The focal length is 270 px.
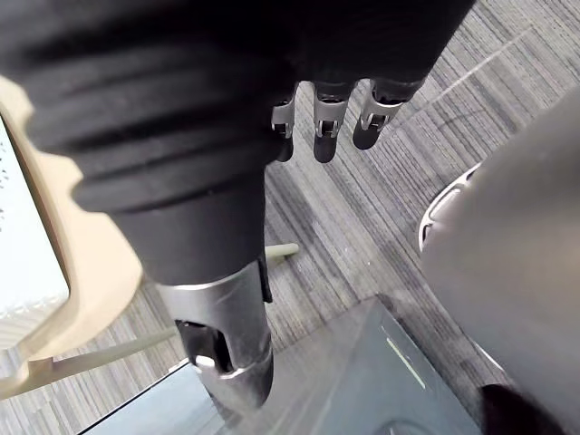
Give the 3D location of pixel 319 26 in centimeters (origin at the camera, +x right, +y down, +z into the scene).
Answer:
(0.8, -4.3, 5.9)

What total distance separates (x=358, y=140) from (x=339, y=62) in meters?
0.12

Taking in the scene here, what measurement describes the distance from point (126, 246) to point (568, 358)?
1.130 ft

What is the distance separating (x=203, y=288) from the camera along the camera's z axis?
0.188 ft

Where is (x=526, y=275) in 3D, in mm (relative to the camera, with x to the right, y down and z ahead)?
(123, 24, 136)

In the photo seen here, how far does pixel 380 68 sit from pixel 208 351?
8.9 cm

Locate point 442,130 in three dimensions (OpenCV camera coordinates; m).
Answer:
(0.302, -0.182, 0.516)

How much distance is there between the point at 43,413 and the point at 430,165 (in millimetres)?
1820

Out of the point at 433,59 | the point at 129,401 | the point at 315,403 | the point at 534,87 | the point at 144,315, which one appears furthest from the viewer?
the point at 144,315

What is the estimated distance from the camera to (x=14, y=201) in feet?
1.10

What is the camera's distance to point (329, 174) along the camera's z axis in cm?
61.0

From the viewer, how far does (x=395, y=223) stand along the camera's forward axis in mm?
559

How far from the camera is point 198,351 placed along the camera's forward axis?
0.07 meters

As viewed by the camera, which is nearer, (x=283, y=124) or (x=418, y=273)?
(x=283, y=124)

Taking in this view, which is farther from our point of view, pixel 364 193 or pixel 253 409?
pixel 364 193

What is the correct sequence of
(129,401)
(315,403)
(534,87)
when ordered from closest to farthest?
1. (315,403)
2. (534,87)
3. (129,401)

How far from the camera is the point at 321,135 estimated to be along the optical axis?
0.19m

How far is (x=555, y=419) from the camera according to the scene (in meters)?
0.15

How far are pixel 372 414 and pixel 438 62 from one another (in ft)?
1.93

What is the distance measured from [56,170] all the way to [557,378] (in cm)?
48.6

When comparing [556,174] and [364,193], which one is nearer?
[556,174]

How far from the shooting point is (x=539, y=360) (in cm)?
13.5

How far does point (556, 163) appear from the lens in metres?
0.15
